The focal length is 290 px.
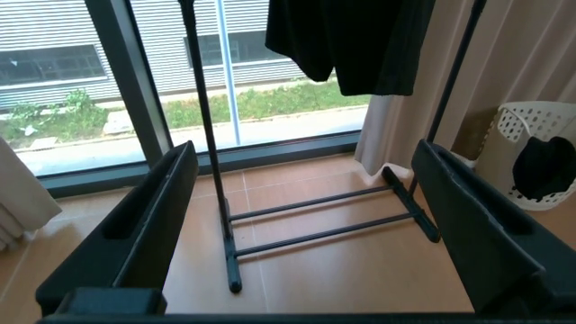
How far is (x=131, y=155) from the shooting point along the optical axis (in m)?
1.278

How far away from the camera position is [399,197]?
48.19 inches

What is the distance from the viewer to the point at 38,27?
3.079 ft

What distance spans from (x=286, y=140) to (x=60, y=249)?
3.195 feet

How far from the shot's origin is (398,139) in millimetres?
1278

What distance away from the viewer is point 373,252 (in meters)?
1.009

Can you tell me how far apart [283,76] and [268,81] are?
70 mm

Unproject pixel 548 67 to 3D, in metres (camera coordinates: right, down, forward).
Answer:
(1.057, -0.377, 1.156)

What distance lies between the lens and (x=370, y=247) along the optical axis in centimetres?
102.6

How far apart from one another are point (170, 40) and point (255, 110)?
438mm

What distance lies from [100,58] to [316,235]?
0.987 m

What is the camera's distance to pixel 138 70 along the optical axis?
3.167ft

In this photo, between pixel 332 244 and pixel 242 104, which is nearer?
pixel 332 244

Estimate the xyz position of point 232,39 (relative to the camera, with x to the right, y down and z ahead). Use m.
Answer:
(-0.195, -0.472, 1.129)

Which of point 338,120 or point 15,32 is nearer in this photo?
point 15,32

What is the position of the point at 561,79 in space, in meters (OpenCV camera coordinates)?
(1.213, -0.358, 1.267)

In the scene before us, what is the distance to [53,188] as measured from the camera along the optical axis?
117.4 cm

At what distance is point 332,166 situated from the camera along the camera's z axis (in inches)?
54.22

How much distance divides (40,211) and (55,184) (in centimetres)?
14.3

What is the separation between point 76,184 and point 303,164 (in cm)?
96.3

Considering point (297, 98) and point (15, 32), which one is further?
point (297, 98)
